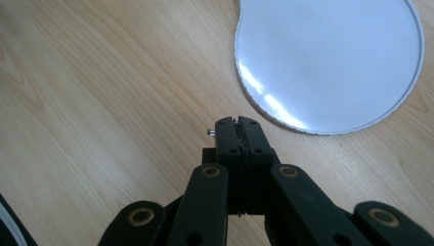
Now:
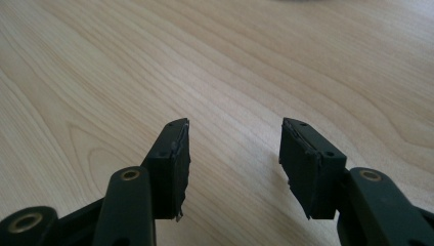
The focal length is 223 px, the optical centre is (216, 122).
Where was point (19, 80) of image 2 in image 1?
[74, 155]
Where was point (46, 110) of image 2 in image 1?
[99, 186]
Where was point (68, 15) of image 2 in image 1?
[103, 95]
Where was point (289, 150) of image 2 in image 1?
on the gripper
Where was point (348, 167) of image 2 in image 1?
on the gripper
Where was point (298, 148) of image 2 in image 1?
on the gripper
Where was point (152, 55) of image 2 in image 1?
[176, 157]
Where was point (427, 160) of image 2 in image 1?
out of view
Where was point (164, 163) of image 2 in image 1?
on the gripper
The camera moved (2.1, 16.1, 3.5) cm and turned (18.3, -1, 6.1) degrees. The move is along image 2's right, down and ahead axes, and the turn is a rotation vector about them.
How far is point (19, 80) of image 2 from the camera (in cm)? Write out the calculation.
Same point in image 1: (74, 155)
Lens distortion: small
Corrected for the turn = (74, 155) rotated by (-18.3, 1, -6.1) degrees = (72, 251)
Parallax in y = 251 - 80 = 171 px
Pixels from centre = 251 - 122 = 129 px
Depth = (focal length * move down - pixels from centre * move ahead) / parallax = (223 * 16.1 - 129 * 3.5) / 171 = (3590.3 - 451.5) / 171 = 3138.8 / 171 = 18.4 cm
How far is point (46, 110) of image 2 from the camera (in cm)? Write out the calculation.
Same point in image 1: (99, 186)
Lens distortion: small
Corrected for the turn = (99, 186) rotated by (-18.3, 1, -6.1) degrees = (97, 288)
Parallax in y = 288 - 110 = 178 px
Pixels from centre = 288 - 122 = 166 px
Depth = (focal length * move down - pixels from centre * move ahead) / parallax = (223 * 16.1 - 166 * 3.5) / 178 = (3590.3 - 581) / 178 = 3009.3 / 178 = 16.9 cm
